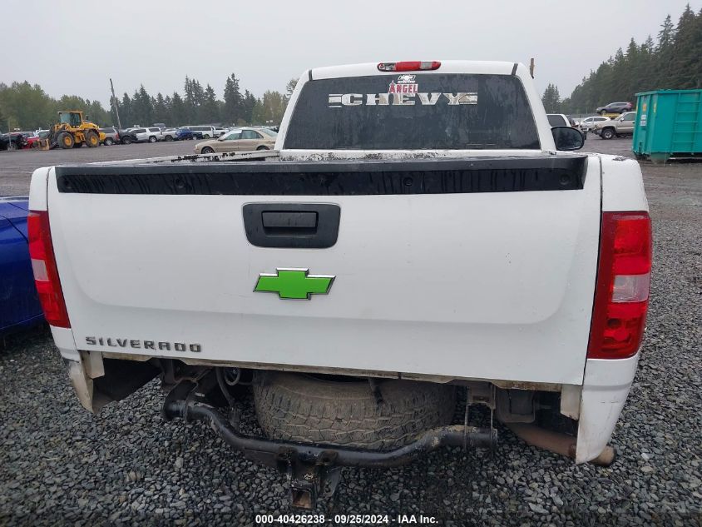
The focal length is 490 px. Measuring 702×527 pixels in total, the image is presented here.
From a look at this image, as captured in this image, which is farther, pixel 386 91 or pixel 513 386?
pixel 386 91

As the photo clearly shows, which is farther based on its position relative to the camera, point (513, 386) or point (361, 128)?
point (361, 128)

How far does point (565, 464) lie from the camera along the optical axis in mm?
2765

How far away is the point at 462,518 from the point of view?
239cm

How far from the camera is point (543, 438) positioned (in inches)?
85.0

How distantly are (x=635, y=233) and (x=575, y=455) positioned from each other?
918 mm

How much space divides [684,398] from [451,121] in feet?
8.16

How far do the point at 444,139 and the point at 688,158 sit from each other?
19.7 meters

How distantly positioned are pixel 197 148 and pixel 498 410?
2430cm

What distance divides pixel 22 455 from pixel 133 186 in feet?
6.63

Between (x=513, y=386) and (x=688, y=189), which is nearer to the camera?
(x=513, y=386)

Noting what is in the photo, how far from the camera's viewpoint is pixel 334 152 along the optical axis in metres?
3.63

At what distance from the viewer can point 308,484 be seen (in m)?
2.01

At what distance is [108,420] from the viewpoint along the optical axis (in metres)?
3.27

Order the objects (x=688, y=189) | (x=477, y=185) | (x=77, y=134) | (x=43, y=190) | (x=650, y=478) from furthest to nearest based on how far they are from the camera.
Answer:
1. (x=77, y=134)
2. (x=688, y=189)
3. (x=650, y=478)
4. (x=43, y=190)
5. (x=477, y=185)

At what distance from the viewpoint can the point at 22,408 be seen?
3.44 meters

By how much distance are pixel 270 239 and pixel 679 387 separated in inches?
129

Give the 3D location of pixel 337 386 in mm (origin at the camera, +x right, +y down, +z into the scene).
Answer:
(-62, 560, 2252)

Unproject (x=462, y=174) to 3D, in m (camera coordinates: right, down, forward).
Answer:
(0.39, -0.31, 1.73)

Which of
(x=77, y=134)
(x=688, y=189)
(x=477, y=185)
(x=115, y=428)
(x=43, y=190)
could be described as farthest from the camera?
(x=77, y=134)

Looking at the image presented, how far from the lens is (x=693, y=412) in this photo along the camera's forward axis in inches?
127

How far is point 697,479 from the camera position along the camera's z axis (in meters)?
2.59

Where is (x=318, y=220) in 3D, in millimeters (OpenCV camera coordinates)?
(-120, -163, 1860)
